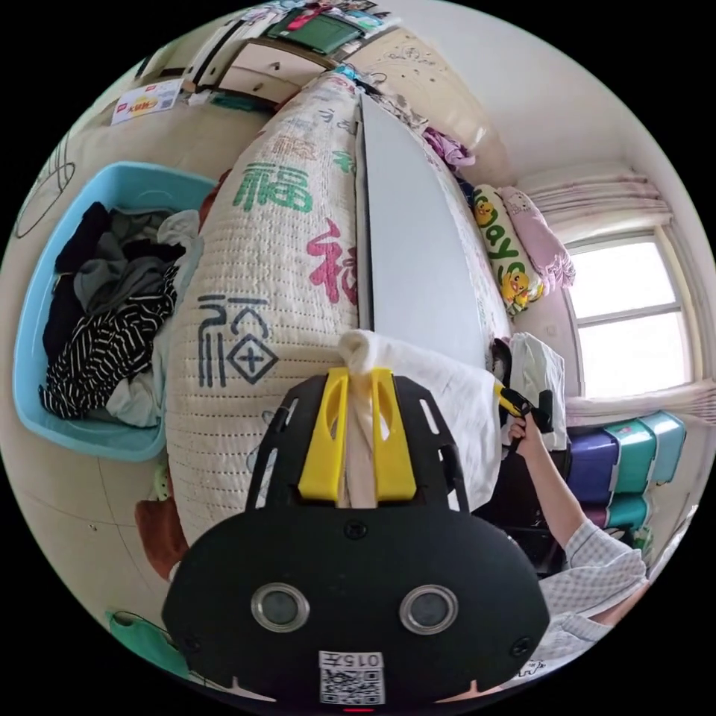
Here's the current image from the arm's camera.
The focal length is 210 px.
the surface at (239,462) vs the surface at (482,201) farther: surface at (482,201)
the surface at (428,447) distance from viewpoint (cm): 7.4
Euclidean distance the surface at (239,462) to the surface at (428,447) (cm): 13.9
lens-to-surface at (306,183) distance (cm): 21.7
